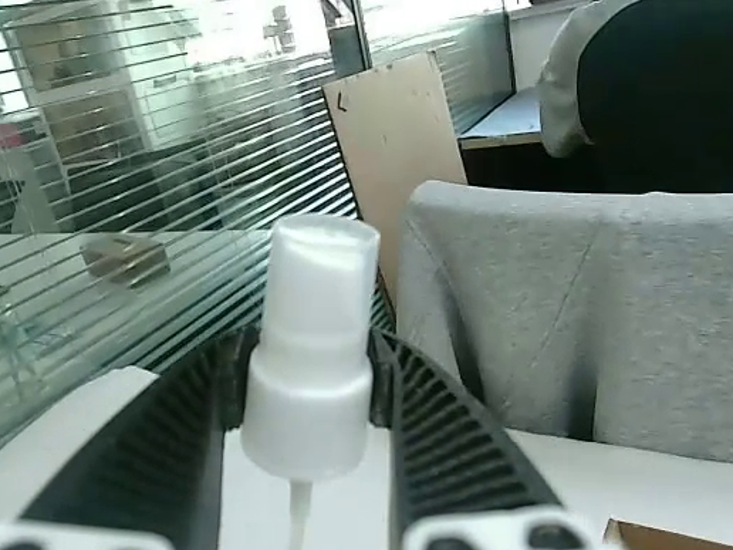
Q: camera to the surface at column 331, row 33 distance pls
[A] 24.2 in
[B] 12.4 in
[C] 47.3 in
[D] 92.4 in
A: C
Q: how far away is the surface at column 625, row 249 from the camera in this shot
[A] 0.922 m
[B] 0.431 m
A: B
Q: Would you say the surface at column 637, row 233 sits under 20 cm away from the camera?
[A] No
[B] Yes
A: A
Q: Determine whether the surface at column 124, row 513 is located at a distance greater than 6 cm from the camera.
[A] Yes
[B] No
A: A
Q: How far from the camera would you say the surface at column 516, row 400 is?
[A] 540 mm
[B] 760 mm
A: A
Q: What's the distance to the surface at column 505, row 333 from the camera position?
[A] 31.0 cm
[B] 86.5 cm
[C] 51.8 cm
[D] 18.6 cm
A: C
